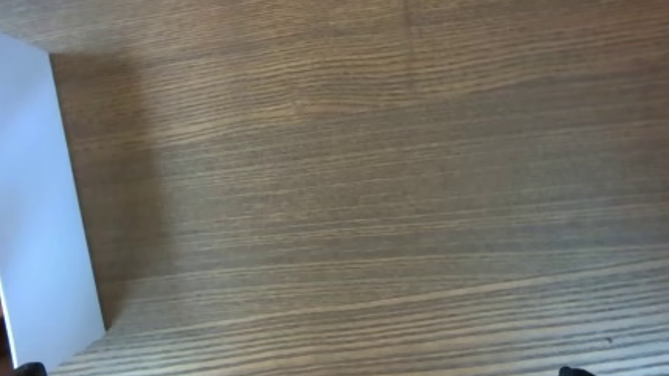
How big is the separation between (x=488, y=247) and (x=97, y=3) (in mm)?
294

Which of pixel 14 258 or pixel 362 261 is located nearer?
pixel 14 258

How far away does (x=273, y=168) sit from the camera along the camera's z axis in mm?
320

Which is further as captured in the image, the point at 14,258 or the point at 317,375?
the point at 317,375

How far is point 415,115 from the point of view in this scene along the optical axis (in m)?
0.32

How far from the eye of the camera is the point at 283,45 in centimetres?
31.8

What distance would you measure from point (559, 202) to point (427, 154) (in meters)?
0.09

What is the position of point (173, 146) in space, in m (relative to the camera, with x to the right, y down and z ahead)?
(-0.104, -0.026, 0.320)

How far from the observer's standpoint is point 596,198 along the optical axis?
318mm

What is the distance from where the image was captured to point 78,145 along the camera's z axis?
0.32 metres

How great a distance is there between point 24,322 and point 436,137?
0.827 feet

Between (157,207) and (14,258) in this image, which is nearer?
(14,258)

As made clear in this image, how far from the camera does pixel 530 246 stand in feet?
1.05

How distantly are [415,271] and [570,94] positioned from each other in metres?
0.14

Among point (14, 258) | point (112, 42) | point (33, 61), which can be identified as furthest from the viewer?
point (112, 42)

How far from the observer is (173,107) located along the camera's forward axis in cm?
32.0

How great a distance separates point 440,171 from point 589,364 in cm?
15.3

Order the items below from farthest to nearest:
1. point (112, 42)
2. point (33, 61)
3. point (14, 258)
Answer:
point (112, 42), point (33, 61), point (14, 258)

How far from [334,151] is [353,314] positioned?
104mm

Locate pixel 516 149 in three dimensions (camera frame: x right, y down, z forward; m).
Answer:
(0.112, -0.023, 0.318)

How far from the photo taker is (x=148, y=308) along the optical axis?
1.057ft

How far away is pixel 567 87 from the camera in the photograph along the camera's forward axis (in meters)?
0.32

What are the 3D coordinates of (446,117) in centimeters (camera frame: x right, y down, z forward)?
(6.9, -4.4, 31.8)
